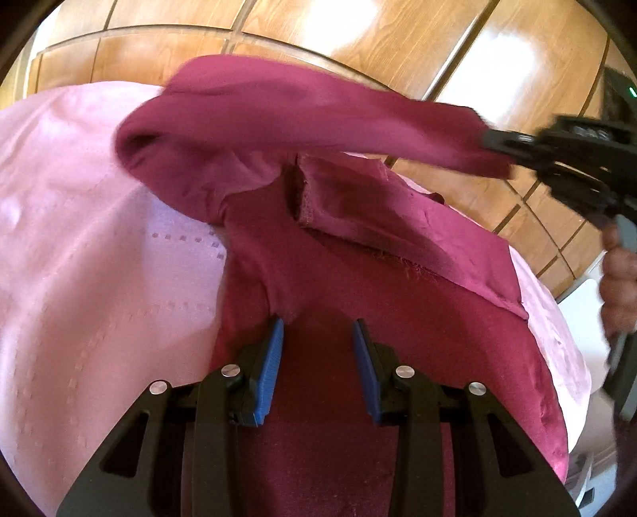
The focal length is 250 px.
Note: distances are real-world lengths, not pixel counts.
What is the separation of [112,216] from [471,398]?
19.5 centimetres

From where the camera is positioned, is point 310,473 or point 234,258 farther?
point 234,258

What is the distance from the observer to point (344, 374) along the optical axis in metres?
0.112

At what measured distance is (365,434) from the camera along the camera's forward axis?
9.6cm

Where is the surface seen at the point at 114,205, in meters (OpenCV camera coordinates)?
(-0.129, -0.038, 0.112)

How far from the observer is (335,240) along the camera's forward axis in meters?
0.180

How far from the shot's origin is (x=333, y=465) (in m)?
0.083

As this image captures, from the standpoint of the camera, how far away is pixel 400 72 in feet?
1.080

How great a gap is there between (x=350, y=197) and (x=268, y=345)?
157 millimetres

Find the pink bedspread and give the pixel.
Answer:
(99, 278)

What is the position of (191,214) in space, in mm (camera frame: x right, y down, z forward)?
(-80, -33, 139)

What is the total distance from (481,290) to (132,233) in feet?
1.047

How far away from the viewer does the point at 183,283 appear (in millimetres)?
109

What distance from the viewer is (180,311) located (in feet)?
0.322

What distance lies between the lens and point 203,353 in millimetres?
91

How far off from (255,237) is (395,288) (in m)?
0.104

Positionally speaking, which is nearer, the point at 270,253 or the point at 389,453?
the point at 389,453
